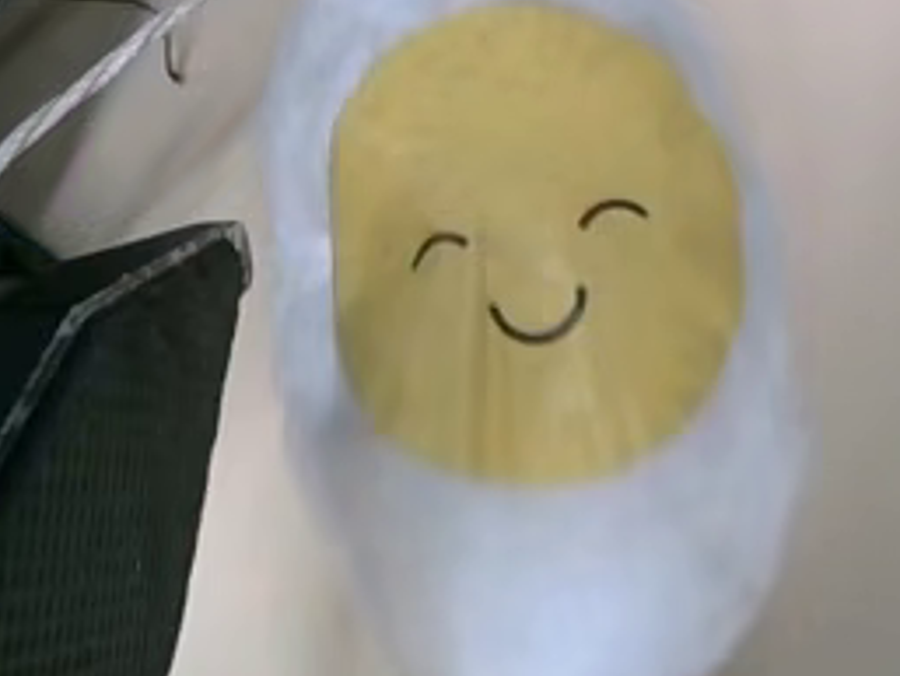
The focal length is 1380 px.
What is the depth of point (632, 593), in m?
0.116
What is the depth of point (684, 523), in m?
0.120
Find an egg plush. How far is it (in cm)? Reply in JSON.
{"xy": [548, 436], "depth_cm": 11.5}
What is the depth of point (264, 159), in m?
0.142
